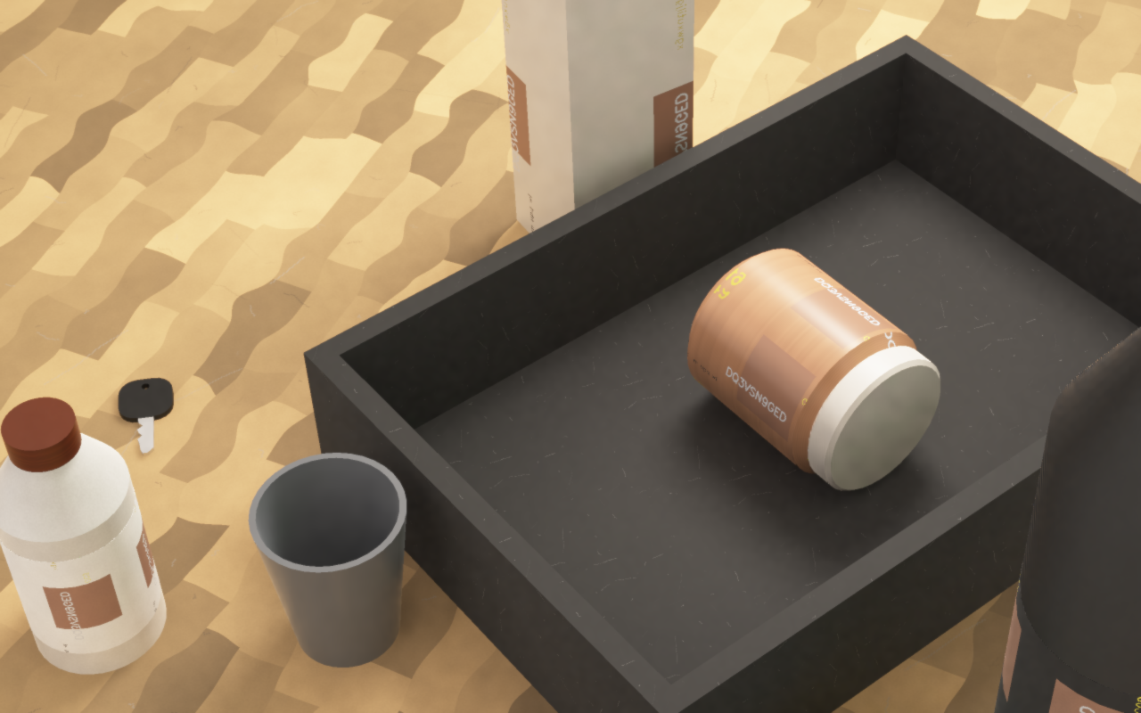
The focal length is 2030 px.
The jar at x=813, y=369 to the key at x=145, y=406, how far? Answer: 33.4 cm
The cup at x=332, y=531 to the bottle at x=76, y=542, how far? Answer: 11.7 cm
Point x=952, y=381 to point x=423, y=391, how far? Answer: 25.9 cm
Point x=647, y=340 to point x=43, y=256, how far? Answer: 33.3 cm
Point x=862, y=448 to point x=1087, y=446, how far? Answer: 28.3 cm
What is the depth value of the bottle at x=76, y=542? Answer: 83.5 cm
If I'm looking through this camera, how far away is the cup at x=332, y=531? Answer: 90.0 cm
